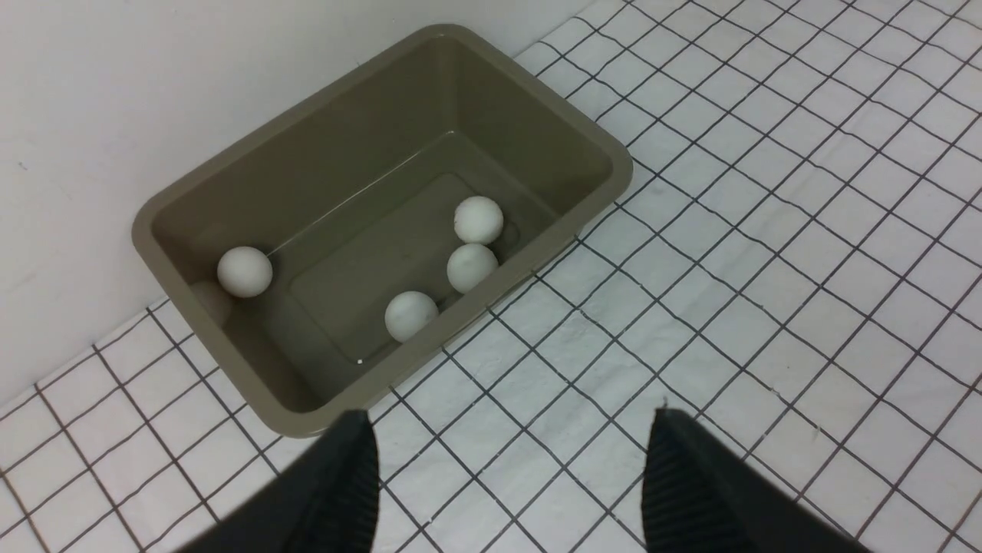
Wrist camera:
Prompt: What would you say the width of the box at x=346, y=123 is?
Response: 12.1 inches.

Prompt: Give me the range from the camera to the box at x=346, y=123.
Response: 21.8 inches.

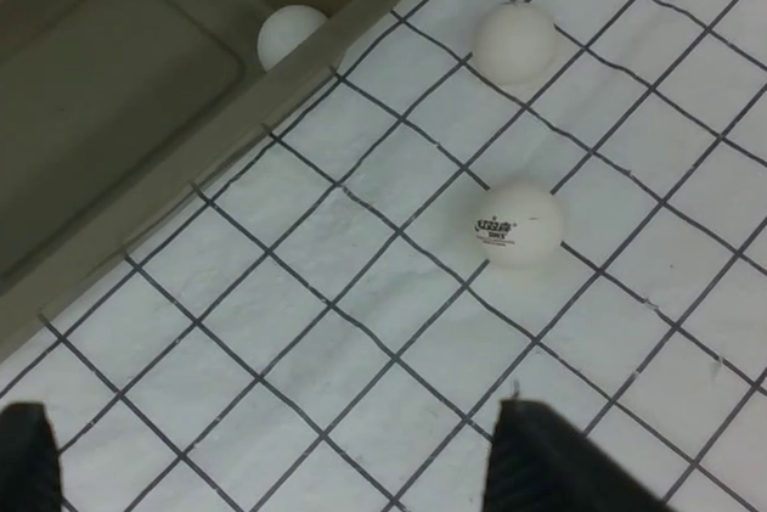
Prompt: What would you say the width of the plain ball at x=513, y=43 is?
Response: 1.6 inches.

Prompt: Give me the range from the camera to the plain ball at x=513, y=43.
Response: 21.4 inches.

